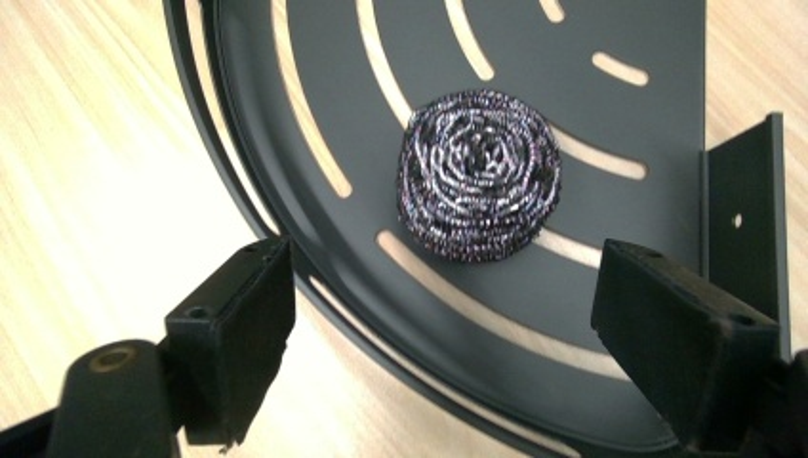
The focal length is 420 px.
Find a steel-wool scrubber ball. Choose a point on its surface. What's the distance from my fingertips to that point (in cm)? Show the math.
Where the fingertips would meet: pixel (435, 260), depth ≈ 11.2 cm
Steel-wool scrubber ball: pixel (479, 184), depth ≈ 13.4 cm
Forward = object depth - fingertip depth = 13.4 - 11.2 = 2.2 cm
Right of the fingertips ≈ 1.6 cm
Down from the fingertips ≈ -2.3 cm
Straight-line distance = √(forward² + right² + down²) = √(2.2² + 1.6² + (-2.3)²) = 3.6 cm
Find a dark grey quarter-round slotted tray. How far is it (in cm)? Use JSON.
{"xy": [557, 405], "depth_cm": 15.9}
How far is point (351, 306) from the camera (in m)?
0.167
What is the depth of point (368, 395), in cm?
16.8
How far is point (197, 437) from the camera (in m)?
0.068
